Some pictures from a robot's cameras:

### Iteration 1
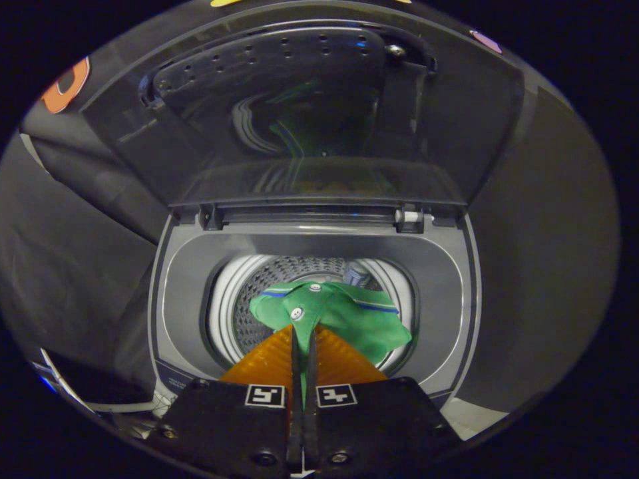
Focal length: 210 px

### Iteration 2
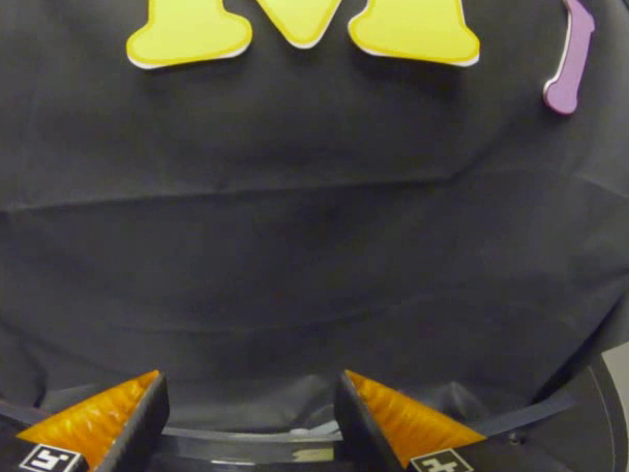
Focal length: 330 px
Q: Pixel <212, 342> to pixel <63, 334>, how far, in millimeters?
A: 297 mm
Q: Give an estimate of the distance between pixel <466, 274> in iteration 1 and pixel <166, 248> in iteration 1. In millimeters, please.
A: 338 mm
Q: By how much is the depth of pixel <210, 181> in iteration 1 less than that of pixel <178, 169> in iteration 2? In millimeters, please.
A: 133 mm
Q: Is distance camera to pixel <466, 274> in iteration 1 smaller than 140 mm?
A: nope
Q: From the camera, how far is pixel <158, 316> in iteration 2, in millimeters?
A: 462 mm
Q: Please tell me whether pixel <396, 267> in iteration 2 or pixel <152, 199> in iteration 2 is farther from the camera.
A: pixel <396, 267> in iteration 2
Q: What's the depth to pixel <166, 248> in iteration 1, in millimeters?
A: 213 mm
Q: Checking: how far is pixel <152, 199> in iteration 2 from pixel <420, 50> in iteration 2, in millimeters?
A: 344 mm
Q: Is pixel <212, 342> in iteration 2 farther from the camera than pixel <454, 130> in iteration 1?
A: yep
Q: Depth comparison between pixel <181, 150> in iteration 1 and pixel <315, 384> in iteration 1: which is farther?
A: pixel <181, 150> in iteration 1
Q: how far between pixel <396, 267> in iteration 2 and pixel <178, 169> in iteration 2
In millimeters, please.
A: 335 mm
